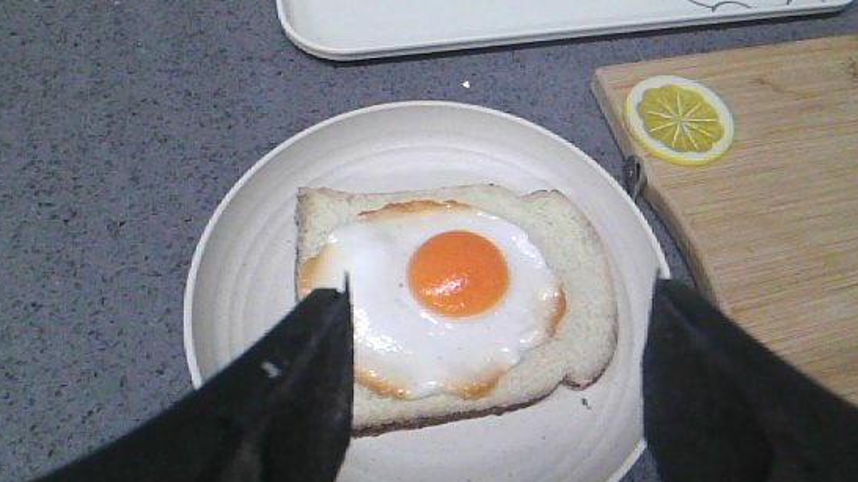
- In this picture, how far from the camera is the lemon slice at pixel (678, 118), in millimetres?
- ~399 mm
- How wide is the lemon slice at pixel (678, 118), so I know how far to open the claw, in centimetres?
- ~5.7 cm
